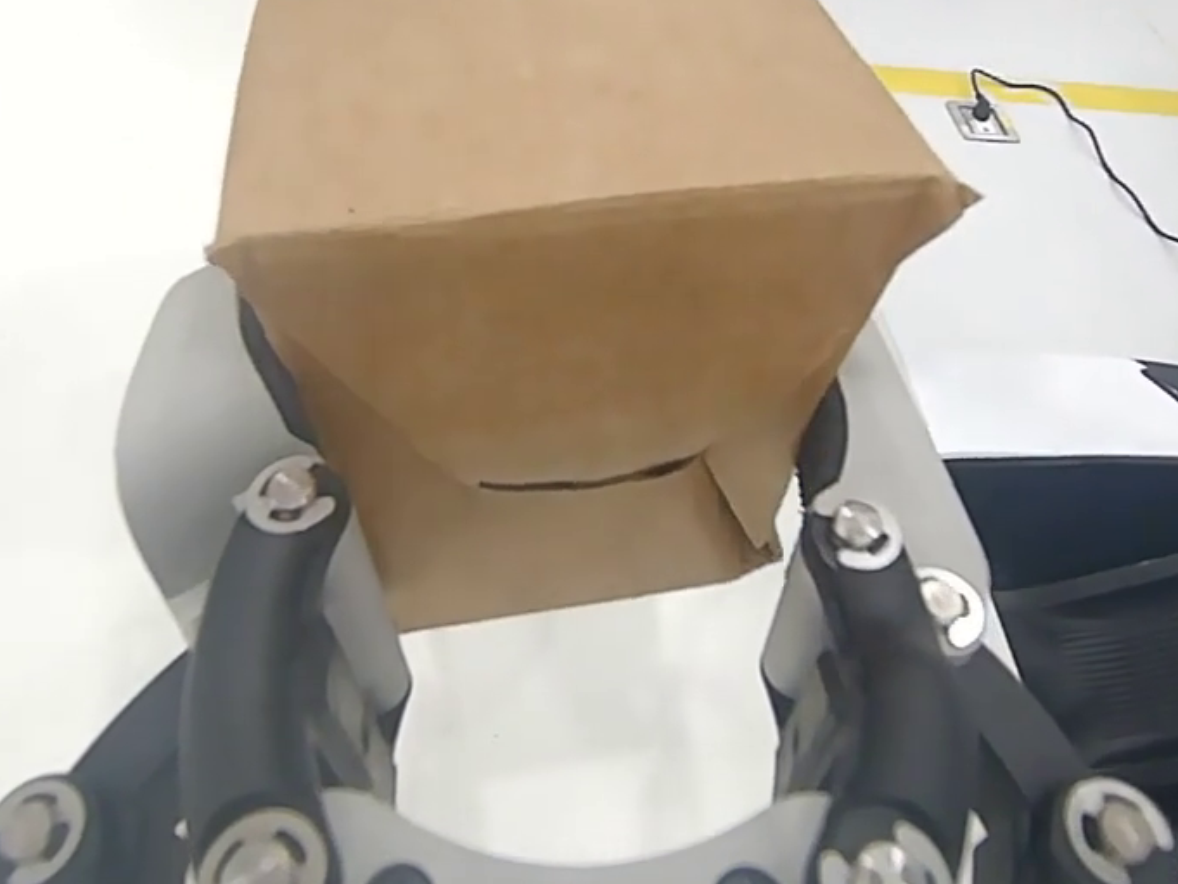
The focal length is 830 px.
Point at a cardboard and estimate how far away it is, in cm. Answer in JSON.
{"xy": [573, 198], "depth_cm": 8.0}
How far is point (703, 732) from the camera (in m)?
0.280
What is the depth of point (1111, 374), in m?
0.764
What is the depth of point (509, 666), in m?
0.287
